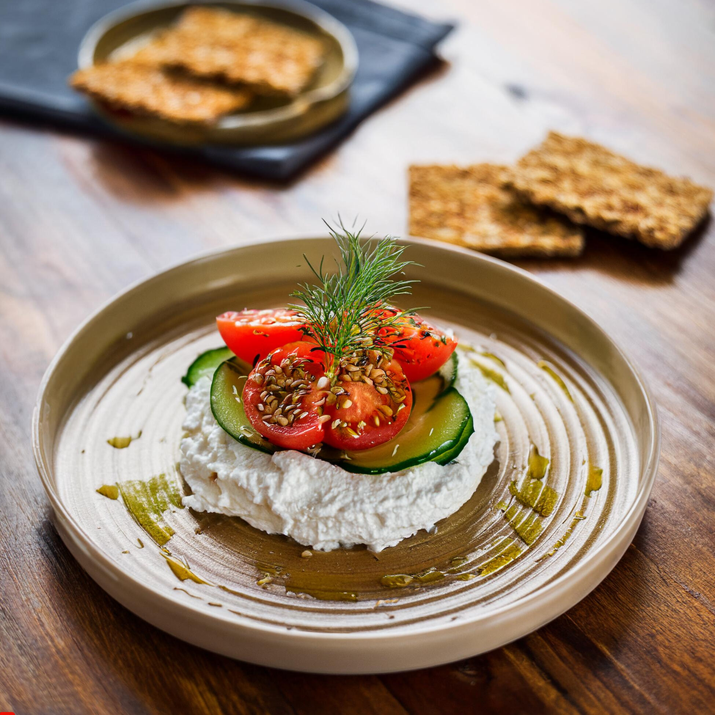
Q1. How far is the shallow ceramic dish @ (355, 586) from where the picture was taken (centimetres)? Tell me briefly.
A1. Looks like 35.8 cm.

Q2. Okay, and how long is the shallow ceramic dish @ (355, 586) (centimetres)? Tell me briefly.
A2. It's 20.5 cm long.

